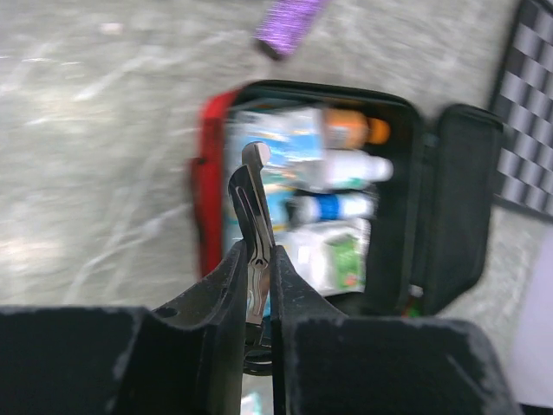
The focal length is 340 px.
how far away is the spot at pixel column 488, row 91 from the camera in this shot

It's about 20.3 in away.

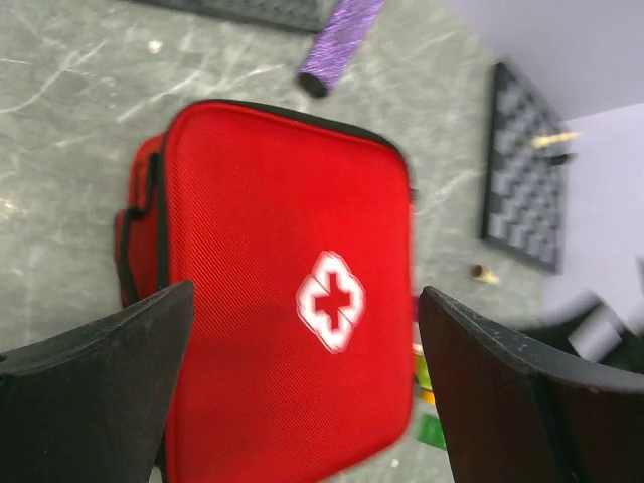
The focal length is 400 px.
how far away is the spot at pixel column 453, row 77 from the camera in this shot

It's about 23.0 in away.

